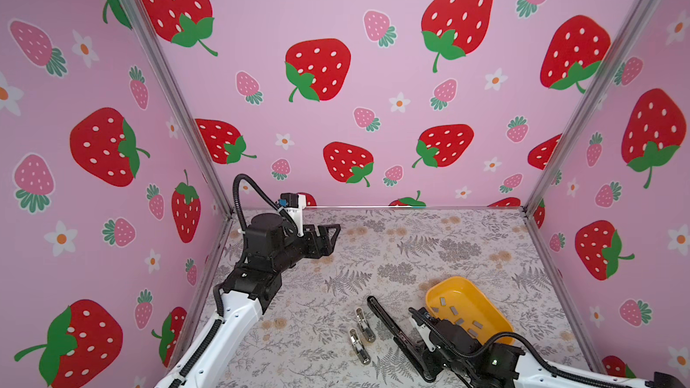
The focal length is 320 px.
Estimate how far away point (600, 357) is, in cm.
91.7
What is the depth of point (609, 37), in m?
0.823
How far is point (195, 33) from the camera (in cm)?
80.7
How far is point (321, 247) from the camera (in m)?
0.689
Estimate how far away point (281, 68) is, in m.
0.878
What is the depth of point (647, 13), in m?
0.751
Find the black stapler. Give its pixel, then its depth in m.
(401, 339), 0.882 m
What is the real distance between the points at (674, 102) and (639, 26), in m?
0.233
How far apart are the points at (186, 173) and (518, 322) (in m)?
1.112
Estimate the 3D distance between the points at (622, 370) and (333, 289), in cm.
82.0
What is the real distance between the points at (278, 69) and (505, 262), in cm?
93.2
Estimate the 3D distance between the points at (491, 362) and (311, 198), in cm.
87.7
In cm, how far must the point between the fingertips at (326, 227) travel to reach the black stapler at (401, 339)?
38.3
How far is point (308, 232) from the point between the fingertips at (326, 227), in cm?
11.2
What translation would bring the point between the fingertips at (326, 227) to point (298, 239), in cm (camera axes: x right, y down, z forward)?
-4.7, 3.0, -10.0
